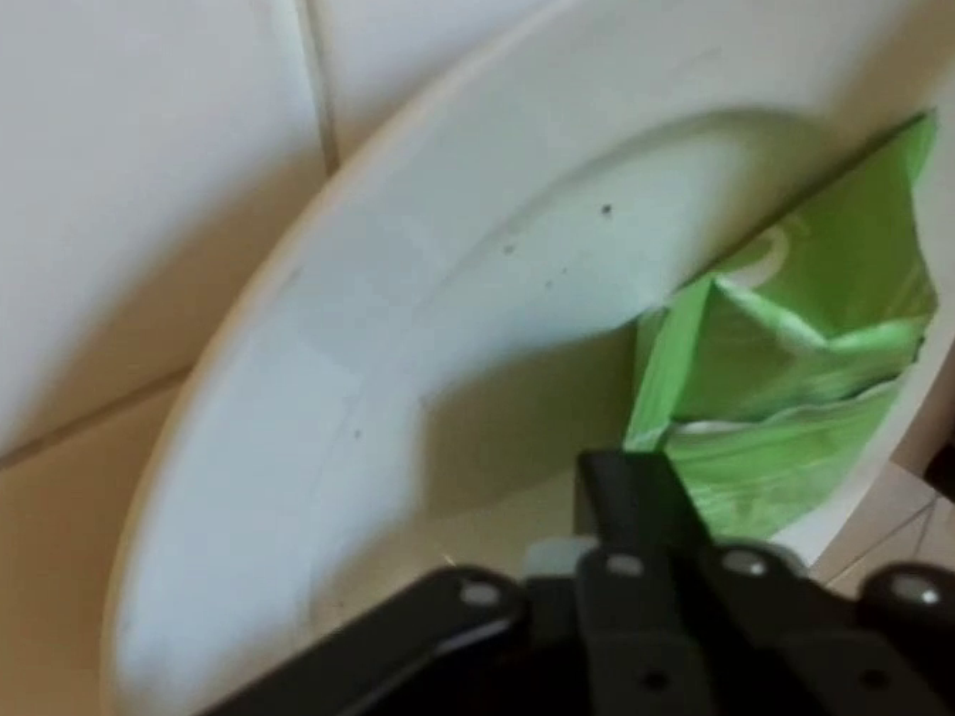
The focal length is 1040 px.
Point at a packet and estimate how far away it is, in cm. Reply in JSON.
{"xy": [788, 365], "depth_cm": 18.8}
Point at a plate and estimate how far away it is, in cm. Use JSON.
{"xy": [322, 342], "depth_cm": 14.2}
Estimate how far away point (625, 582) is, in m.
0.124
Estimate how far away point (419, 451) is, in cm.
18.1
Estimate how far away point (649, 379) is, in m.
0.190
